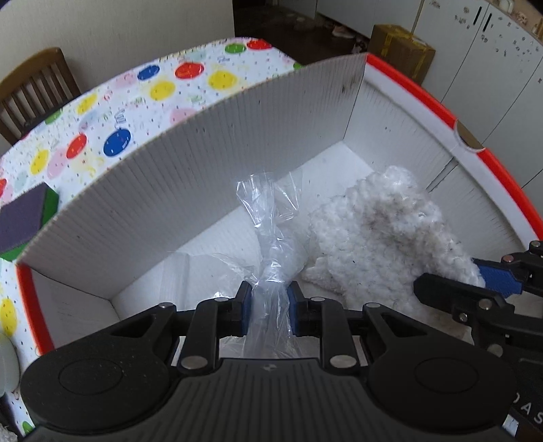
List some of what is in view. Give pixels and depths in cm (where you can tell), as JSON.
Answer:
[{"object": "white fluffy cloth", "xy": [389, 238], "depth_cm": 12.0}, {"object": "clear plastic bag", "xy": [272, 234]}, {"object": "white box", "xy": [216, 145], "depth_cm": 13.9}]

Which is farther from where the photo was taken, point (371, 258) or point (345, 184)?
point (345, 184)

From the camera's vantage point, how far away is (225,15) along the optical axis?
0.799m

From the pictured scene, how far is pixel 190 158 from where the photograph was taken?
132mm

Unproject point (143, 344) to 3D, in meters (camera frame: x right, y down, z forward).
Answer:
(-0.036, 0.034, 0.061)

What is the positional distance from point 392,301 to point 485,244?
0.356 ft

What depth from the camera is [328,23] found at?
1699 mm

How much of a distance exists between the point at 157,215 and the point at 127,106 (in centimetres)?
22.6

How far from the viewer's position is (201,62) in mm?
306

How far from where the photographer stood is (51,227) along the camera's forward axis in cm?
9.1

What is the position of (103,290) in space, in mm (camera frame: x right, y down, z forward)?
(-123, 47, 155)

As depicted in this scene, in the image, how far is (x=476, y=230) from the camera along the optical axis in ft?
0.497

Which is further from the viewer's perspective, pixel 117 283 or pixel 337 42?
pixel 337 42

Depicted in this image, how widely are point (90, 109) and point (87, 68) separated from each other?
72.7 cm

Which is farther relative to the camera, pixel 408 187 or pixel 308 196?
pixel 308 196

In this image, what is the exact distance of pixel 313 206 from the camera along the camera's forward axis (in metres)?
0.209

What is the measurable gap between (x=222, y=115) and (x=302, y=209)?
0.353 ft

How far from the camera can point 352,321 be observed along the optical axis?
3.50 inches
